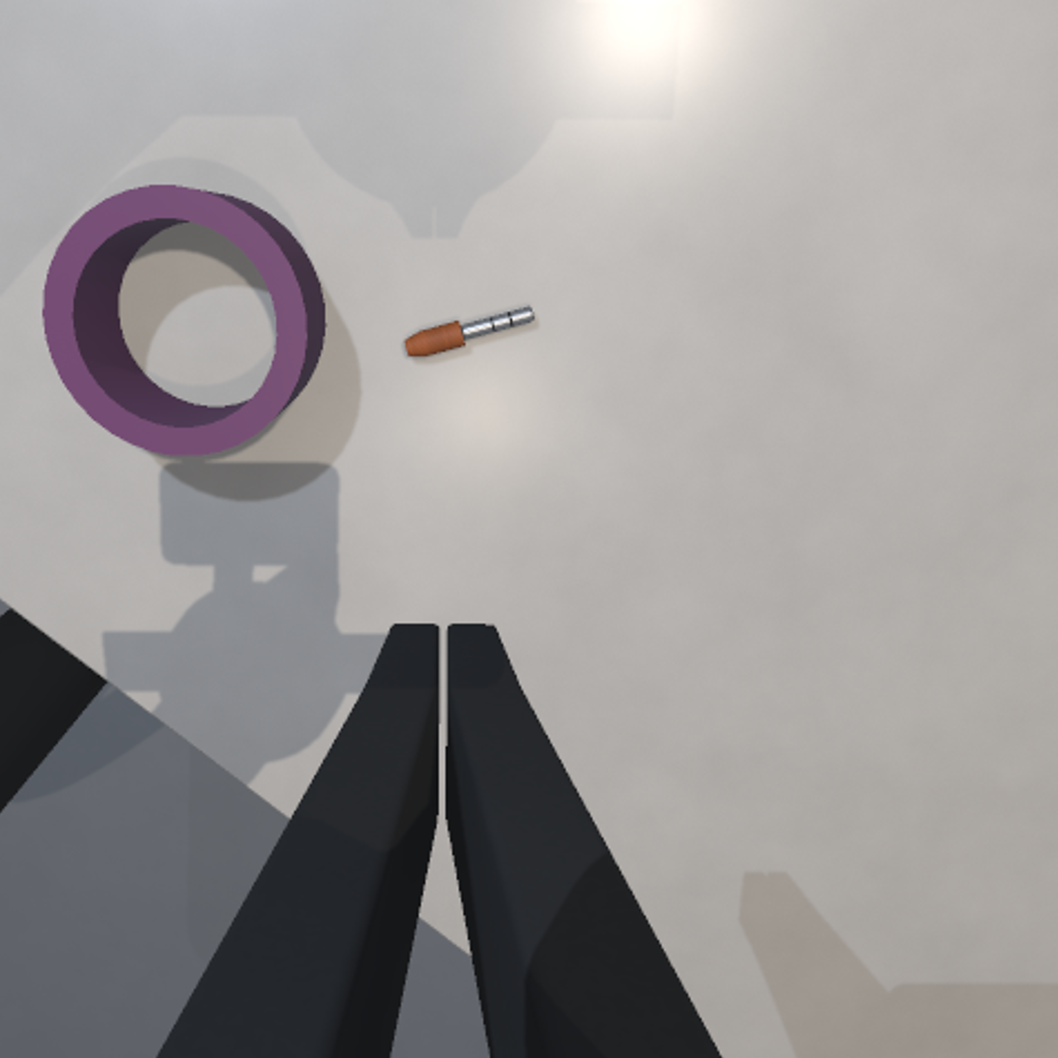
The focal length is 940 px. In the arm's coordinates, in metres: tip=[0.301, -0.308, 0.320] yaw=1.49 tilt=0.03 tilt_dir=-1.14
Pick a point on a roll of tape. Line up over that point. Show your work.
Roll of tape: pixel (103, 344)
Where the gripper would land: (460, 383)
Gap right in the image ≈ -0.142 m
Gap up in the image ≈ 0.018 m
Image right, in the arm's axes = (cos(yaw), sin(yaw)) = (cos(1.49), sin(1.49)) = (0.081, 0.997)
Image up, in the arm's axes = (-sin(yaw), cos(yaw)) = (-0.997, 0.081)
Move = gap right × image right + gap up × image up = -0.142 × (0.081, 0.997) + 0.018 × (-0.997, 0.081) = (-0.029, -0.140) m
New position = tip + move = (0.301, -0.308) + (-0.029, -0.140) = (0.272, -0.448) m
Length of the move = √((-0.029)² + (-0.140)²) = 0.143 m
Already lined up (within 0.02 m)? 0.143 ≥ 0.02, so no
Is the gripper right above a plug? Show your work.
Plug: pixel (459, 332)
Where the gripper would land: (460, 383)
Gap right in the image ≈ 0.000 m
Gap up in the image ≈ 0.022 m
Image right, in the arm's axes = (cos(yaw), sin(yaw)) = (cos(1.49), sin(1.49)) = (0.081, 0.997)
Image up, in the arm's axes = (-sin(yaw), cos(yaw)) = (-0.997, 0.081)
Move = gap right × image right + gap up × image up = 0.000 × (0.081, 0.997) + 0.022 × (-0.997, 0.081) = (-0.022, 0.002) m
New position = tip + move = (0.301, -0.308) + (-0.022, 0.002) = (0.279, -0.306) m
Length of the move = √((-0.022)² + 0.002²) = 0.022 m
Lined up (within 0.02 m)? 0.022 ≥ 0.02, so no
